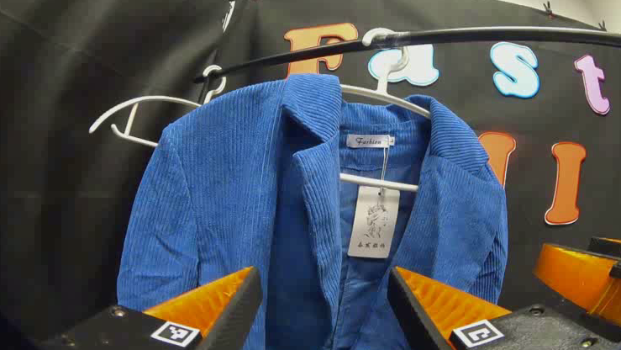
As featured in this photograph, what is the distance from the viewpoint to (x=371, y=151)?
0.905 ft

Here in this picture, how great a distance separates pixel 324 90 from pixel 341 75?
602 mm

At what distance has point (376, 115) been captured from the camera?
27.6cm

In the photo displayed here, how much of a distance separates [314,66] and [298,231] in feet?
2.338

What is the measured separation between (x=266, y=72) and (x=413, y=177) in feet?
2.468

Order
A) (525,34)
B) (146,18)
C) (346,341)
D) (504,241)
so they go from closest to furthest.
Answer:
(525,34)
(504,241)
(346,341)
(146,18)

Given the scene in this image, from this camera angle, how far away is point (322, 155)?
7.97 inches

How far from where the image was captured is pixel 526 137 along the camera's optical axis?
598 millimetres

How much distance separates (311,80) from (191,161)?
137 mm

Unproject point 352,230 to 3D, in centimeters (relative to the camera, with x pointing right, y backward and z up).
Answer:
(4.3, -27.8, -6.8)

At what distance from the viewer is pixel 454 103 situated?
665 mm

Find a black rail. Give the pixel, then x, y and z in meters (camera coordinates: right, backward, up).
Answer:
(507, 36), at (0.188, -0.172, 0.144)

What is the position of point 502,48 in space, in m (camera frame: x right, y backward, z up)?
(0.622, -0.609, 0.443)

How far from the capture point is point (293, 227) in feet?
0.759

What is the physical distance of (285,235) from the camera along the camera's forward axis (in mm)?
233

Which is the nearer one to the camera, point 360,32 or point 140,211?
point 140,211

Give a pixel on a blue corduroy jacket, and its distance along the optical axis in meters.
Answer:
[263, 196], 0.214 meters

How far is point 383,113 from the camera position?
0.276 meters

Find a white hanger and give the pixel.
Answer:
[393,99]

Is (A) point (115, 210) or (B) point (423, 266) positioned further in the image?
(A) point (115, 210)
